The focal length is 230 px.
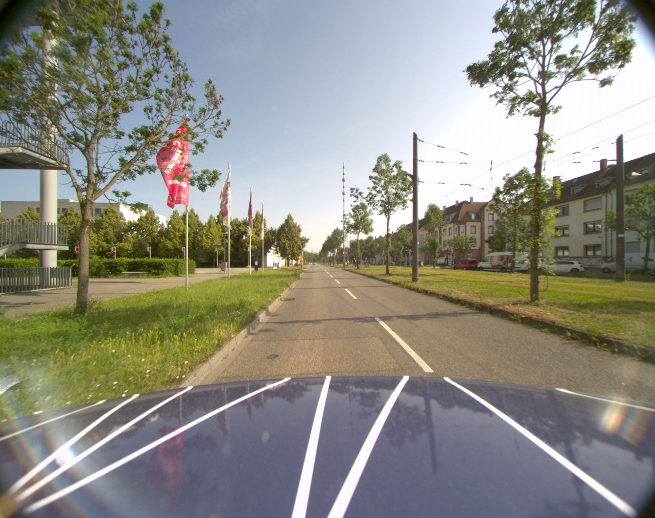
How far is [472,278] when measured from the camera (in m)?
18.6

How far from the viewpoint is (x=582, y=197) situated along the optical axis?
3226 centimetres

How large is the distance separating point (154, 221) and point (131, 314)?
5498 cm

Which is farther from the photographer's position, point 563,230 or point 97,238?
point 97,238

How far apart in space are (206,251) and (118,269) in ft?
87.0

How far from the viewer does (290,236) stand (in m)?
45.8

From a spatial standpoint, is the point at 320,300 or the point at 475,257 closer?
the point at 320,300

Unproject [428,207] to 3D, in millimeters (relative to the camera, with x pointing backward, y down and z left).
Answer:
(-32778, -7656, -14210)

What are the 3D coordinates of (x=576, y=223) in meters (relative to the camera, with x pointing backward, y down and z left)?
(-33.36, -5.50, -35.89)

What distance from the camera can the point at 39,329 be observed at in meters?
4.74

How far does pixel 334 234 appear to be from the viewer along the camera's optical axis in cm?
5776

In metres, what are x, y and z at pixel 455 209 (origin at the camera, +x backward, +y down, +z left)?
(-68.82, -15.58, -38.04)

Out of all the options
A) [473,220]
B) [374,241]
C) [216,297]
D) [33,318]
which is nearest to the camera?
[33,318]

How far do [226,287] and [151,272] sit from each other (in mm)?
11679

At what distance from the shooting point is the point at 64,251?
11.6 meters

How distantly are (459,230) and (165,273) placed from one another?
6385 cm

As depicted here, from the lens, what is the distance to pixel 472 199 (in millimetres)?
65153

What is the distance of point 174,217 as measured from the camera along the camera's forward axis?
44.8 meters

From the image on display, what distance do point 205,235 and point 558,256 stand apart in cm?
6009

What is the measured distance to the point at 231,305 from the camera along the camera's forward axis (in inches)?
301

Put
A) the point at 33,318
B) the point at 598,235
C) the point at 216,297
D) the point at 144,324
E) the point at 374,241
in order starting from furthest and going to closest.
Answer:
1. the point at 374,241
2. the point at 598,235
3. the point at 216,297
4. the point at 33,318
5. the point at 144,324

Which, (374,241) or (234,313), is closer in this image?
(234,313)

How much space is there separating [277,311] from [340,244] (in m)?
48.3
